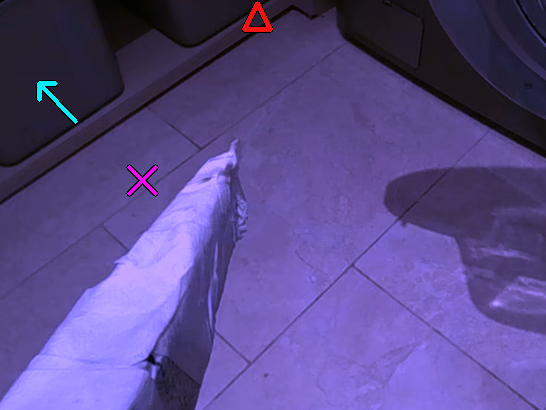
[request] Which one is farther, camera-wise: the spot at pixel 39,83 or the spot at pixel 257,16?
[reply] The spot at pixel 257,16
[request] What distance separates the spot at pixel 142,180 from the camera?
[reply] 1056 mm
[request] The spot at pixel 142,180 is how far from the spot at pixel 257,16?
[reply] 405 mm
